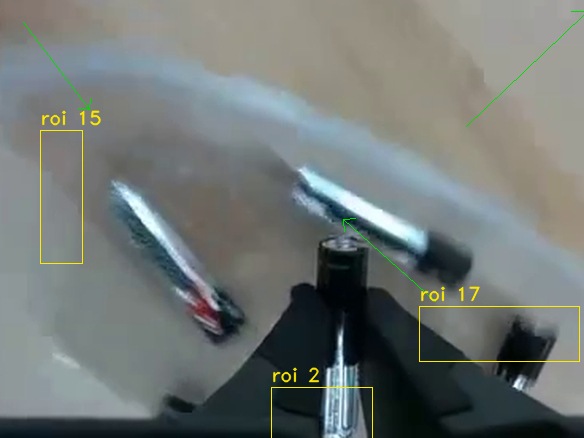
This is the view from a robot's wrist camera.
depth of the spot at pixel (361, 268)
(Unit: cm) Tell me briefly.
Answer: Close to 10.2 cm.
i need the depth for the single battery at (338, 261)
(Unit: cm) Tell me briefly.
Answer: It's 10.1 cm away.
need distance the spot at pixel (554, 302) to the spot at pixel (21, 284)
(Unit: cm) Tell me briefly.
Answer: Roughly 13.5 cm in a straight line.
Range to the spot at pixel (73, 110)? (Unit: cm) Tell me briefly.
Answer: 12.9 cm or so.
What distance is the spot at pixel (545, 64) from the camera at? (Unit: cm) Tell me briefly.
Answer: That's 11.5 cm.
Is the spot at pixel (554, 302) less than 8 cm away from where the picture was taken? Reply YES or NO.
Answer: NO
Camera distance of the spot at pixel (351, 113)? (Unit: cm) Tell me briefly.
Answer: Its depth is about 12.1 cm.
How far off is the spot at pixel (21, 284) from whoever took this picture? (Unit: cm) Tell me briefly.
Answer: 13.7 cm from the camera.
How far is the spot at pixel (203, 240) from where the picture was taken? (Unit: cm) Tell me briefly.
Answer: Estimated at 12.9 cm.
